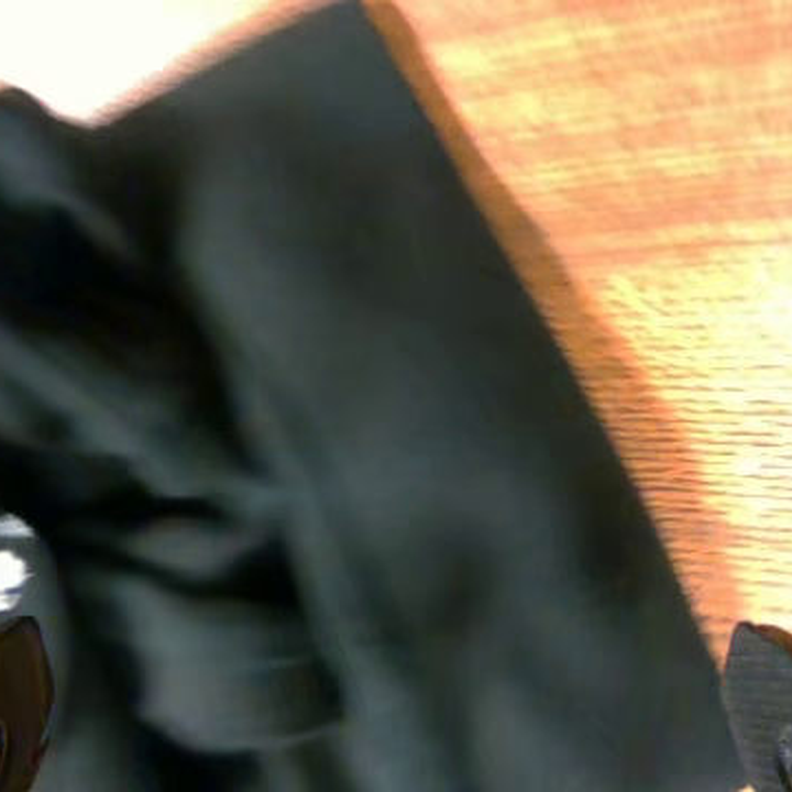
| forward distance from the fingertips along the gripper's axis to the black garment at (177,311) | 6.6cm |
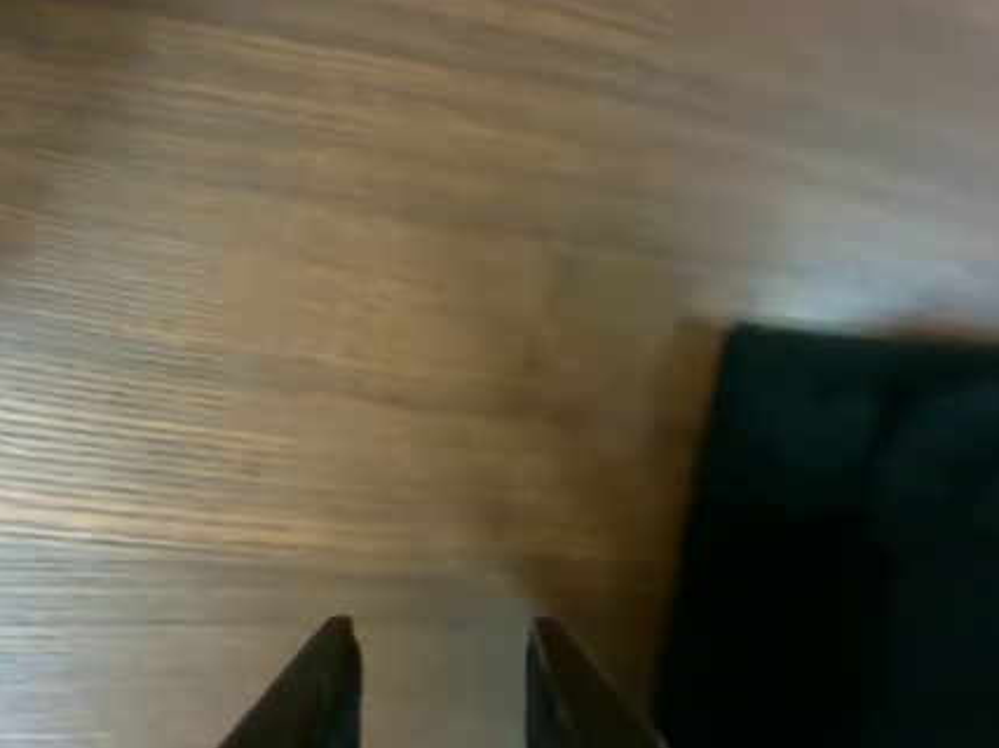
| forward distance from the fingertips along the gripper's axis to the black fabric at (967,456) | 13.3cm |
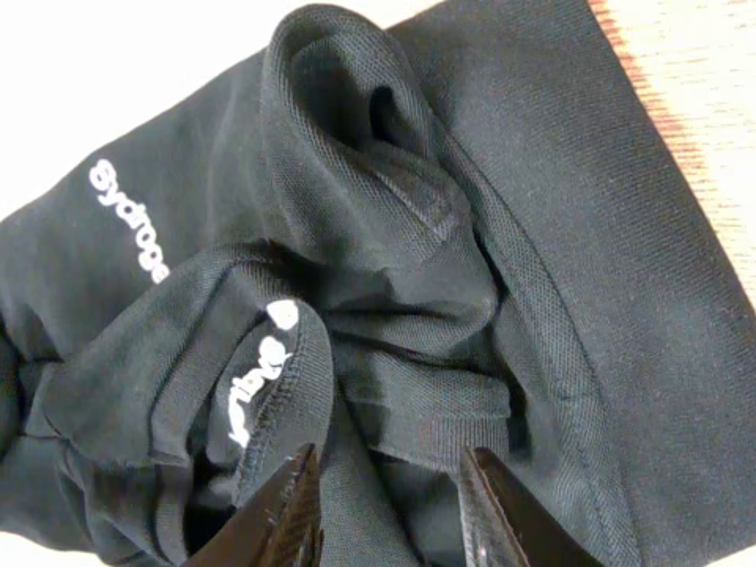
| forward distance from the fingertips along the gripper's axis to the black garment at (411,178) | 5.1cm |
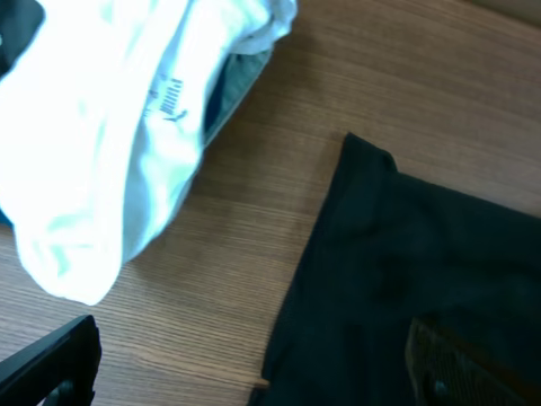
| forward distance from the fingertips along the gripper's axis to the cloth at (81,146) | 8.3cm |
